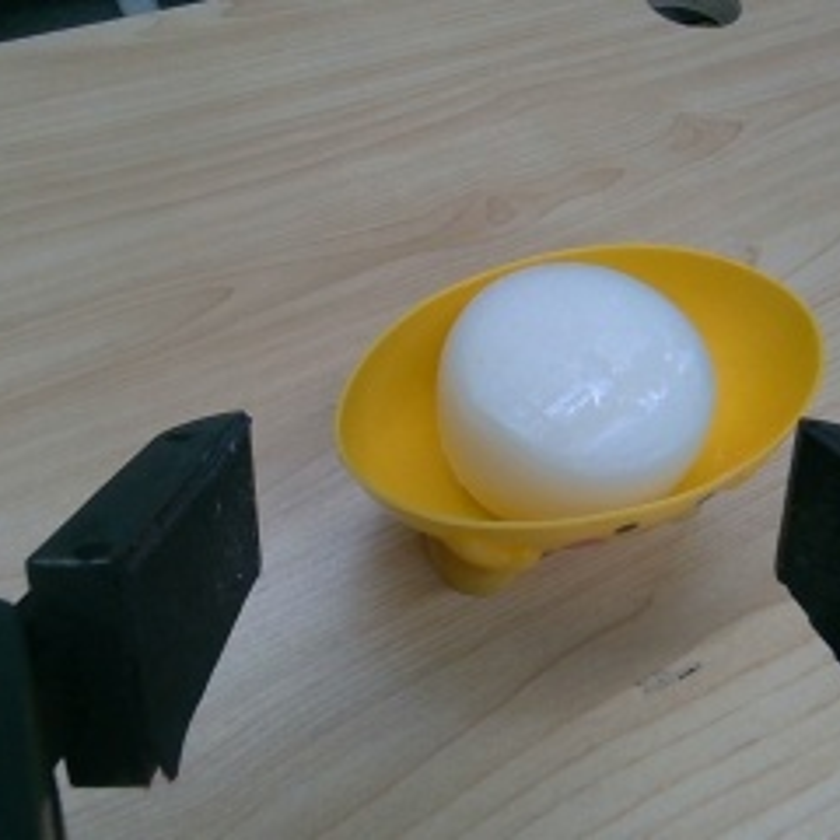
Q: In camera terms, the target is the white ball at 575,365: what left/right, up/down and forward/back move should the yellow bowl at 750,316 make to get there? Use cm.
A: 5.3 centimetres left, 1.6 centimetres down, 3.4 centimetres back
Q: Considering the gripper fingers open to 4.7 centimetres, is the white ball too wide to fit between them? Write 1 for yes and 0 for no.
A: 1
